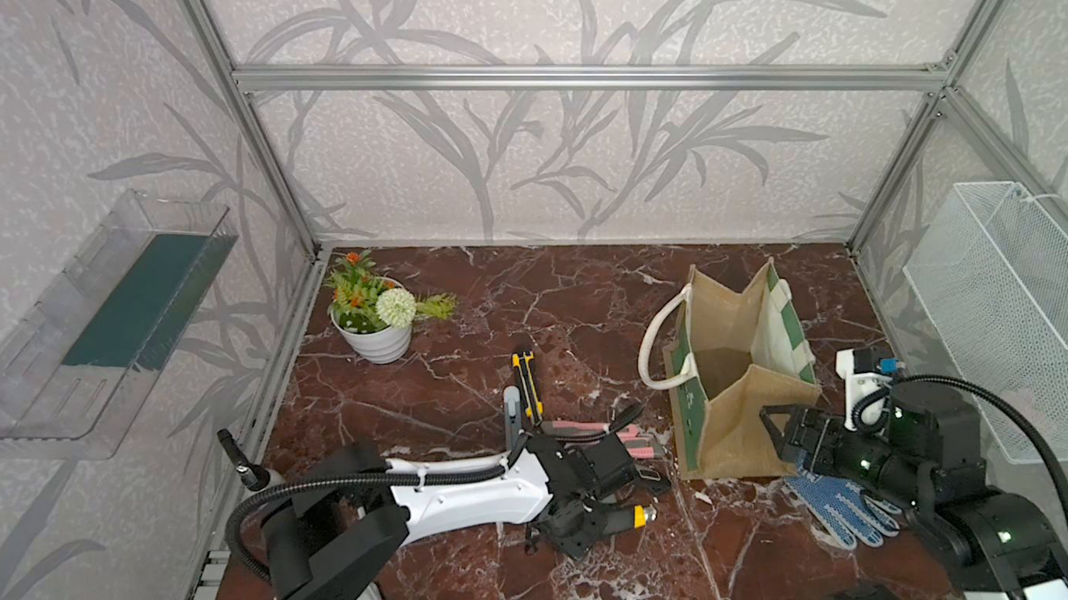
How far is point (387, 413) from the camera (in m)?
0.98
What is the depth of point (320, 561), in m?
0.44
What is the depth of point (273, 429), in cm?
96.5
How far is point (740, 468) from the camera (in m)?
0.89
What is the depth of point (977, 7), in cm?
87.7
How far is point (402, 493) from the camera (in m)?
0.47
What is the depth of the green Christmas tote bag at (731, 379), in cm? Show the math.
Real span ≈ 30.1 cm
Endpoints: (724, 282), (738, 476)
Span in pixels = √((738 − 724)² + (476 − 282)²) = 195 px
Focal length ≈ 570 px
Depth = focal length × real span ÷ span in pixels = 570 × 30.1 ÷ 195 = 88.0 cm
